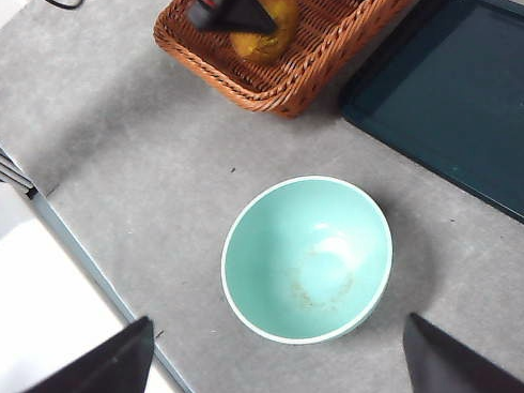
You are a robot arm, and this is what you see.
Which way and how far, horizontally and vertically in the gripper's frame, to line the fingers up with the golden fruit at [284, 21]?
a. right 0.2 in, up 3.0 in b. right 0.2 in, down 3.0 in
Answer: a
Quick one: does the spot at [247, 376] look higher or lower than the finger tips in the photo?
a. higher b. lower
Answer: b
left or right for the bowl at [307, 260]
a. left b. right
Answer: b
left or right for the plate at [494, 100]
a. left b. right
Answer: b
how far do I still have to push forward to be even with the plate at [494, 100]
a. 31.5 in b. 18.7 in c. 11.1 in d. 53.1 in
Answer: c
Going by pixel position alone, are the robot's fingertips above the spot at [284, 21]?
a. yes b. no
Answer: b
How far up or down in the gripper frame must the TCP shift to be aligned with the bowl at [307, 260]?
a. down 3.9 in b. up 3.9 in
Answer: a
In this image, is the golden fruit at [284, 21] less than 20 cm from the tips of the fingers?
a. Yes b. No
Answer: b
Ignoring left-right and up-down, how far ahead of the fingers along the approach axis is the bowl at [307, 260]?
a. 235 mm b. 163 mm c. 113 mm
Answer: a
